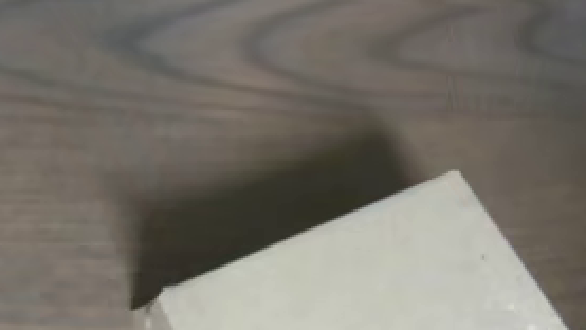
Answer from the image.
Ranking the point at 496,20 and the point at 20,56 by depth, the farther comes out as the point at 496,20.
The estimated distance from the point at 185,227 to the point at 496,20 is 32.1 cm.
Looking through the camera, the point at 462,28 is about 59.0 cm away.
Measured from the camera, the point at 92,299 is 41.8 cm away.
